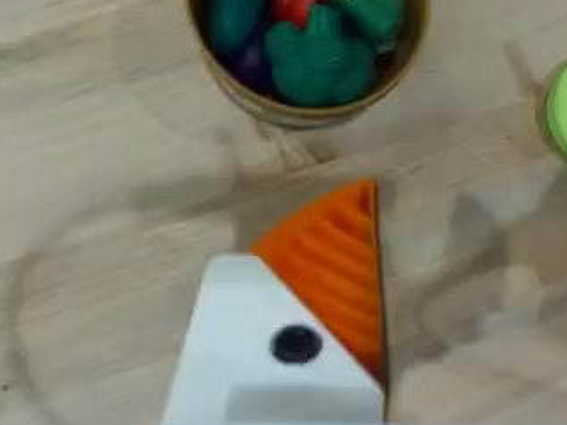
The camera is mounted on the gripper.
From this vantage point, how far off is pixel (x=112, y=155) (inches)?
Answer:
Looks like 17.7 inches.
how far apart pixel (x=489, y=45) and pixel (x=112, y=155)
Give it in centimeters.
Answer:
approx 28.3 centimeters
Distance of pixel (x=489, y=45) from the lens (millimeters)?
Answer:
It's roughly 474 millimeters from the lens.
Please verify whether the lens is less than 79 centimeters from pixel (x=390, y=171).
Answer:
Yep.
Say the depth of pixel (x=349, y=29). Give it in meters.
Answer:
That's 0.396 meters.
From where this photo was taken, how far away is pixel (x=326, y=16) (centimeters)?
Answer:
The camera is 39.1 centimeters from pixel (x=326, y=16).
